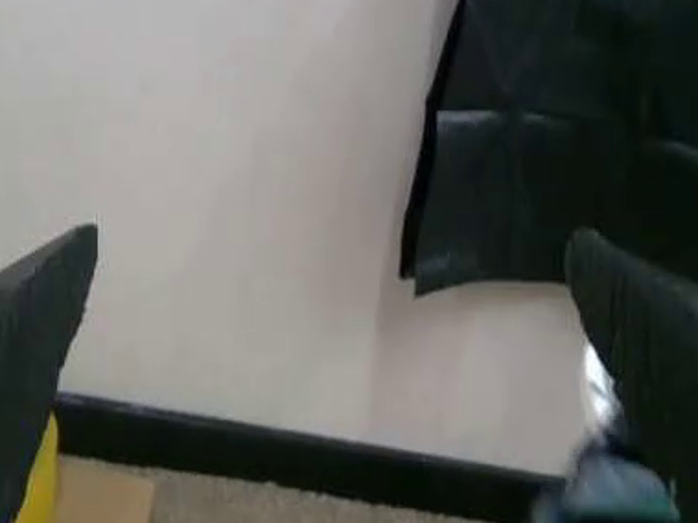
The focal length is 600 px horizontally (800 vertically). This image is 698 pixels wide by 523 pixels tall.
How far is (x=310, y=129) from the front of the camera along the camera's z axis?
1.659ft

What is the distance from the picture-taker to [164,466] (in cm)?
59.2

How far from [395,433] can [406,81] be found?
0.27m

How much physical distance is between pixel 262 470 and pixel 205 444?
62mm

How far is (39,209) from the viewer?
495mm

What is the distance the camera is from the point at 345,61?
19.35 inches

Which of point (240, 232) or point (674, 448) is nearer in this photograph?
point (674, 448)

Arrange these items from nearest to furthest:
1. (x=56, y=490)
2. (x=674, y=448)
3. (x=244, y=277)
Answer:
(x=674, y=448) → (x=56, y=490) → (x=244, y=277)

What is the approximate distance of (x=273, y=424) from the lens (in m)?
0.60

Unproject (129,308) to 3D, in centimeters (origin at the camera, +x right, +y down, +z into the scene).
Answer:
(-20.3, 3.3, 53.6)

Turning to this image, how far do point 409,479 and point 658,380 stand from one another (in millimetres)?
551

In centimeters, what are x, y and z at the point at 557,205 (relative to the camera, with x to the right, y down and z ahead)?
(16.9, -3.5, 51.2)

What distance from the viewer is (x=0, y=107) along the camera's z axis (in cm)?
46.5

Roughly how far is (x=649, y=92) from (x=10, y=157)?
0.52 m

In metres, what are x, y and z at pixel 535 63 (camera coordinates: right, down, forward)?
(0.136, -0.110, 0.458)

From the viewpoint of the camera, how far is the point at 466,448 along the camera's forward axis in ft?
2.09

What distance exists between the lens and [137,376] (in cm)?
56.0

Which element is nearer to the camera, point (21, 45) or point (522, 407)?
point (21, 45)

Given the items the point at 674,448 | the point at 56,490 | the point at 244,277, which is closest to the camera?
the point at 674,448

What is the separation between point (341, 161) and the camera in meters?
0.52

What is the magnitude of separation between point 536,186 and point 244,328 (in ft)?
0.89

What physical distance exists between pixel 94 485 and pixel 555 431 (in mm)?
450

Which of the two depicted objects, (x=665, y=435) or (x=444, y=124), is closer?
(x=665, y=435)
